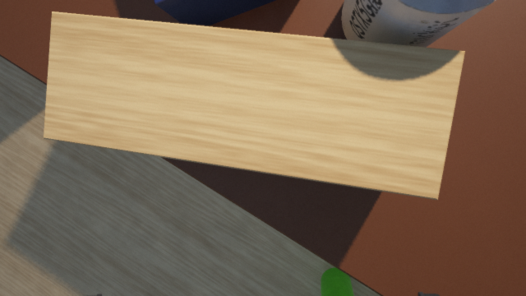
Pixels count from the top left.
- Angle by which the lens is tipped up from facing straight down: 10 degrees
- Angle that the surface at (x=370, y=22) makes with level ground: 90 degrees
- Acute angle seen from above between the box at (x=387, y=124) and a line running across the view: 7 degrees
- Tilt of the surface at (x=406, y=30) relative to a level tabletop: 90 degrees
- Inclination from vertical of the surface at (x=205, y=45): 90 degrees
